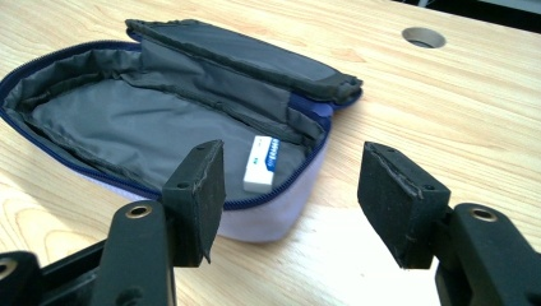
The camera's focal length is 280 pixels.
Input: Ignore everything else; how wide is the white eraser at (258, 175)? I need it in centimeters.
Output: 1.7 centimeters
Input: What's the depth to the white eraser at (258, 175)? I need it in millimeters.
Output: 175 millimeters
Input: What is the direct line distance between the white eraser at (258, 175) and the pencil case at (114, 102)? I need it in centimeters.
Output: 14.6 centimeters
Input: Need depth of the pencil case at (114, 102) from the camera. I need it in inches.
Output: 9.1 inches
